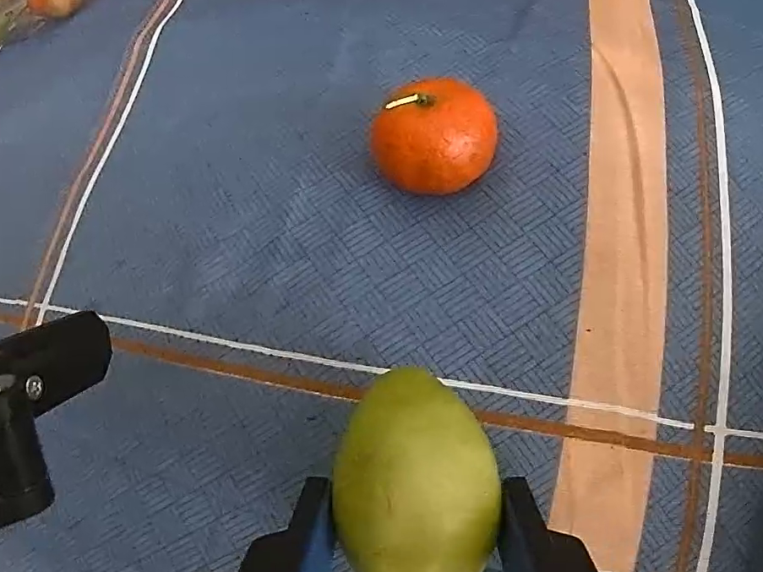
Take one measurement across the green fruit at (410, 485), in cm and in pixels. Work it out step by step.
True size ≈ 3.6 cm
Edge pixels: (333, 485), (499, 485)
Size in pixels = 499 − 333 = 166 px
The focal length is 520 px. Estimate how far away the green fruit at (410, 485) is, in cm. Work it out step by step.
Distance = focal length × true size ÷ size in pixels = 520 × 3.6 ÷ 166 = 11.3 cm
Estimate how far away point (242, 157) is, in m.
0.17
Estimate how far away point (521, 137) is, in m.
0.15
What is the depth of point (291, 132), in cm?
16.9
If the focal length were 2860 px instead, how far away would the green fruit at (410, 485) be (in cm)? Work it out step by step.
Distance = focal length × true size ÷ size in pixels = 2860 × 3.6 ÷ 166 = 62.0 cm
